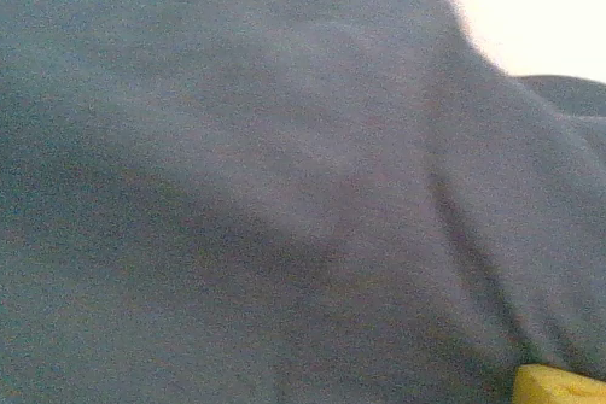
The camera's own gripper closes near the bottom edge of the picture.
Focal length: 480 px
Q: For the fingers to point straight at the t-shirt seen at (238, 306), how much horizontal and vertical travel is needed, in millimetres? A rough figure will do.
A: left by 28mm, then up by 12mm
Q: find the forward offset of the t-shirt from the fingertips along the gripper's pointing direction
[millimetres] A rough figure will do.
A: roughly 10mm
